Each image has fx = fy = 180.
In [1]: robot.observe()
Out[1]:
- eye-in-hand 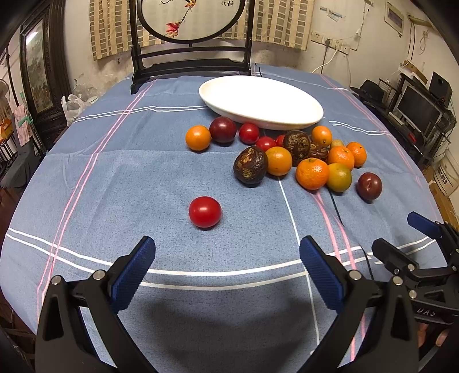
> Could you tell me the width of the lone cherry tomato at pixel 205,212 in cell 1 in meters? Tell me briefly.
About 0.031 meters across.
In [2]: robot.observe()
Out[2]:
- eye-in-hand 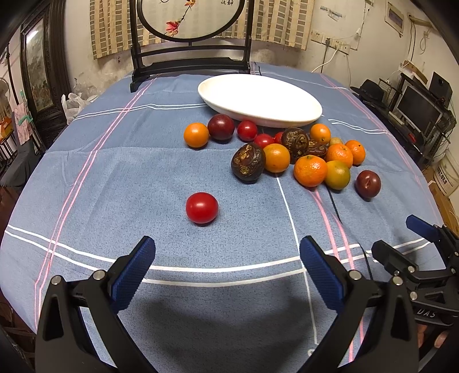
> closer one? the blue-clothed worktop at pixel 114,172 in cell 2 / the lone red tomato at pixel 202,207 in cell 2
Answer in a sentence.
The lone red tomato is the nearer one.
